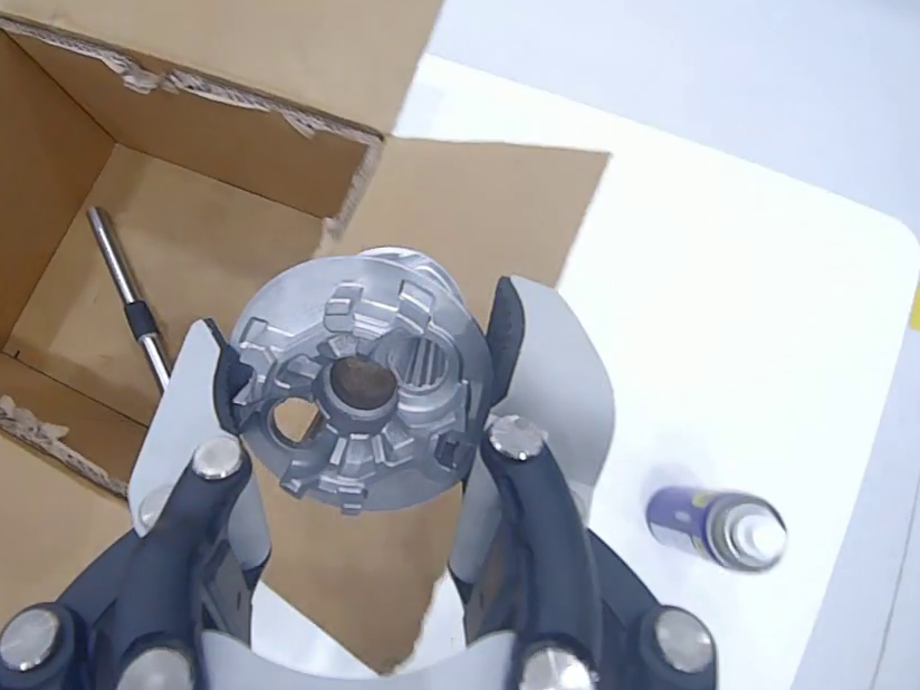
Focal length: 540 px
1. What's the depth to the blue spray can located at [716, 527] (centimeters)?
29.2
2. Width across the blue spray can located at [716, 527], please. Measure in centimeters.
4.0
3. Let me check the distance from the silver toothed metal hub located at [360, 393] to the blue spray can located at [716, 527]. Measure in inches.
10.7
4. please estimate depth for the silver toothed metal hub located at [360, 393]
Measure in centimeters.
13.2
